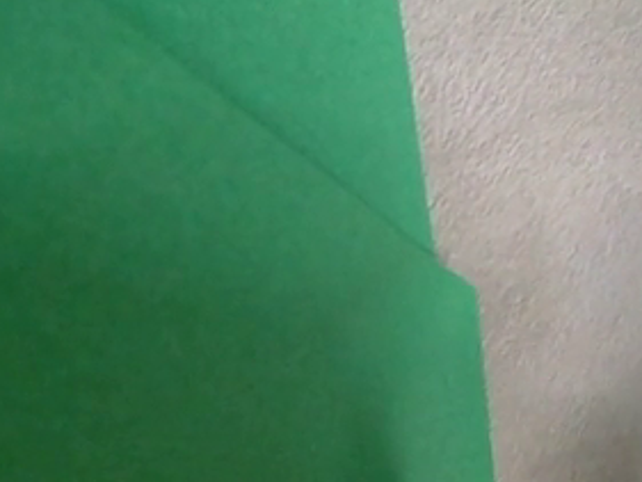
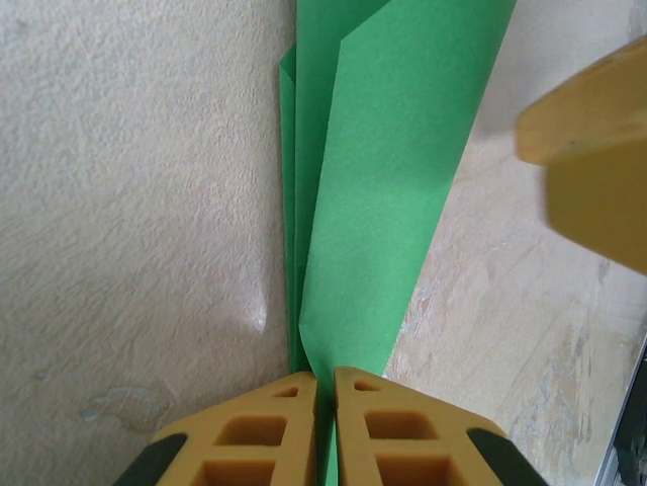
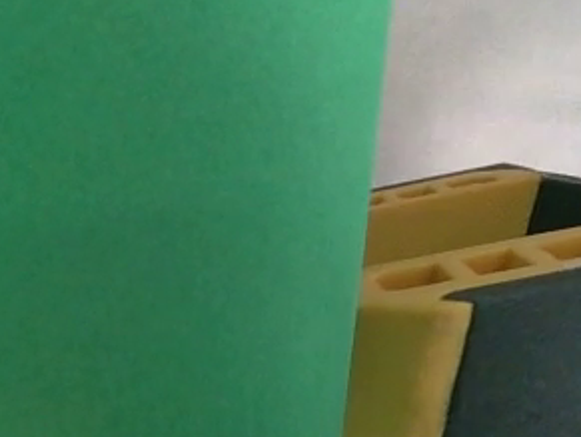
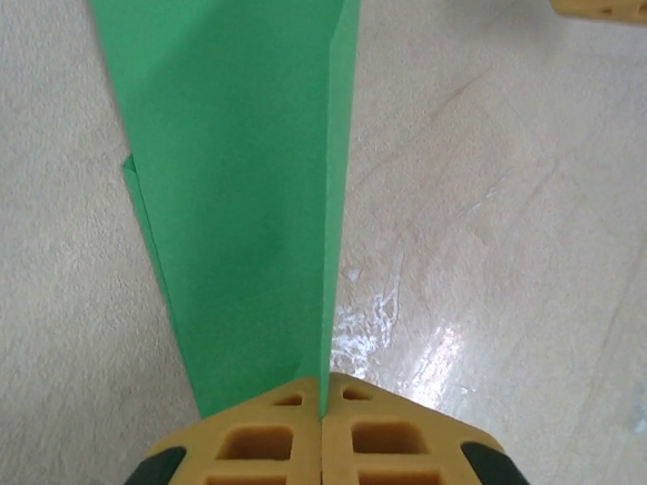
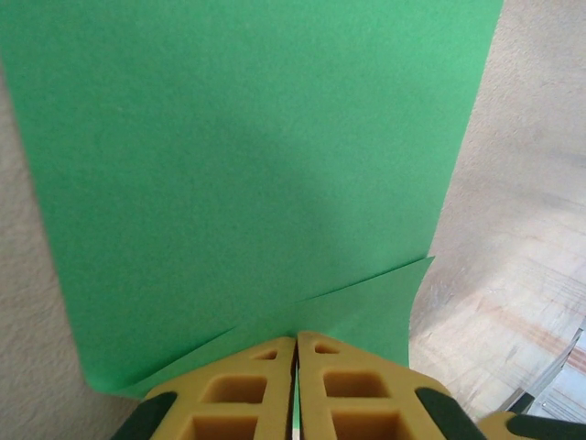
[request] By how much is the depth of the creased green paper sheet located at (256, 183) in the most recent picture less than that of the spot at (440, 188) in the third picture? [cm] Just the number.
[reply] 10.5
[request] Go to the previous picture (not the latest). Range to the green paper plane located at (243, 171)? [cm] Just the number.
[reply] 11.9
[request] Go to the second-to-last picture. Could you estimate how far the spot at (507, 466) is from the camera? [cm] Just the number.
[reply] 5.8
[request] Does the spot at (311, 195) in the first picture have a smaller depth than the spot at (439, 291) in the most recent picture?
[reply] yes
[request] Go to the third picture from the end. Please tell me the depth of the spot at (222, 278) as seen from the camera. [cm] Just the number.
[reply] 11.0
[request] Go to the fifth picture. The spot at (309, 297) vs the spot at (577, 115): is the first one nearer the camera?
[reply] yes
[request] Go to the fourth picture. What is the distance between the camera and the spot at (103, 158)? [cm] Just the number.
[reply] 11.0
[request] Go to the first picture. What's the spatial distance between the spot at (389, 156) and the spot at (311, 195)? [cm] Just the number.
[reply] 1.0
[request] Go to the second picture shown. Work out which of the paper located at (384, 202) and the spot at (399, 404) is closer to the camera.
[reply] spot at (399, 404)
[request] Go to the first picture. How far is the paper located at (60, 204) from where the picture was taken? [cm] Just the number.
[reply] 6.4
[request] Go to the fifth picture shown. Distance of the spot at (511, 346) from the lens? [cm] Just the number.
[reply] 26.7
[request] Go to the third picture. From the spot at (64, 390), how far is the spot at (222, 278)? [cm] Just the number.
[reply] 2.7
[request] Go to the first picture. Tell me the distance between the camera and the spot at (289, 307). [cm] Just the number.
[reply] 7.9
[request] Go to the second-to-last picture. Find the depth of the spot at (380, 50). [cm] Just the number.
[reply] 14.7
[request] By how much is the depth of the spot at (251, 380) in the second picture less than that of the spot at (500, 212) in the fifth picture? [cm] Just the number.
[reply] 6.1
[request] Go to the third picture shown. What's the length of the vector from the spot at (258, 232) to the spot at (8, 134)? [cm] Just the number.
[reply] 3.7
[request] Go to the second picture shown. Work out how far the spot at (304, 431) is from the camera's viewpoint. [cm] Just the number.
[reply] 6.4
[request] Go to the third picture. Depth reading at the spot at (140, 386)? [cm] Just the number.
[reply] 10.8
